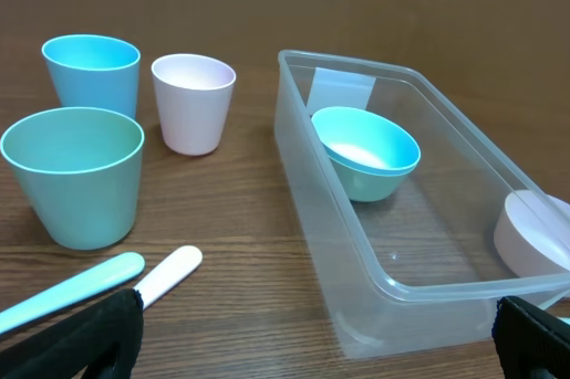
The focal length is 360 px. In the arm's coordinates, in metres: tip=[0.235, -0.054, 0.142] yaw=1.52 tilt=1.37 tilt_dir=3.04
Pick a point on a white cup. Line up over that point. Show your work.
White cup: pixel (193, 79)
Spot straight below the gripper: below the image
Error right in the image ~ -0.114 m
Error up in the image ~ 0.303 m
Image right, in the arm's axes = (cos(yaw), sin(yaw)) = (cos(1.52), sin(1.52)) = (0.051, 0.999)
Image up, in the arm's axes = (-sin(yaw), cos(yaw)) = (-0.999, 0.051)
Move = error right * image right + error up * image up = -0.114 * (0.051, 0.999) + 0.303 * (-0.999, 0.051) = (-0.309, -0.098) m
New position = tip + move = (0.235, -0.054) + (-0.309, -0.098) = (-0.074, -0.152) m
Distance to move = sqrt((-0.309)**2 + (-0.098)**2) = 0.324 m
Lined up before moving (within 0.02 m)? 0.324 >= 0.02, so no
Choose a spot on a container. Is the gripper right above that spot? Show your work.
Container: pixel (414, 275)
Spot straight below the gripper: below the image
Error right in the image ~ 0.128 m
Error up in the image ~ 0.150 m
Image right, in the arm's axes = (cos(yaw), sin(yaw)) = (cos(1.52), sin(1.52)) = (0.051, 0.999)
Image up, in the arm's axes = (-sin(yaw), cos(yaw)) = (-0.999, 0.051)
Move = error right * image right + error up * image up = 0.128 * (0.051, 0.999) + 0.150 * (-0.999, 0.051) = (-0.143, 0.136) m
New position = tip + move = (0.235, -0.054) + (-0.143, 0.136) = (0.092, 0.082) m
Distance to move = sqrt((-0.143)**2 + 0.136**2) = 0.197 m
Lined up (within 0.02 m)? 0.197 >= 0.02, so no
